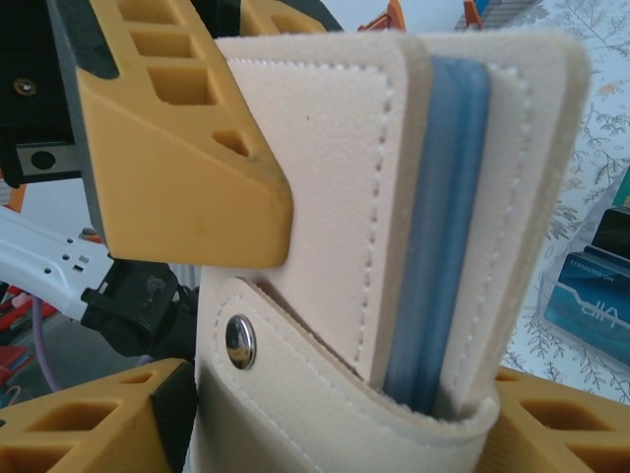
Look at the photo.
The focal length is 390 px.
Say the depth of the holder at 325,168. 53 millimetres
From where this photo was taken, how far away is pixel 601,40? 469 millimetres
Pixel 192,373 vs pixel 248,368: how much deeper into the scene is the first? 23 millimetres
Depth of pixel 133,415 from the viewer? 65 millimetres
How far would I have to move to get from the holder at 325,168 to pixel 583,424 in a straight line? 63 millimetres
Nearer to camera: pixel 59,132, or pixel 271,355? Pixel 271,355
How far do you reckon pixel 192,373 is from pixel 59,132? 83 millimetres
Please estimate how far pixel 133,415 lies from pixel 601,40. 615 millimetres
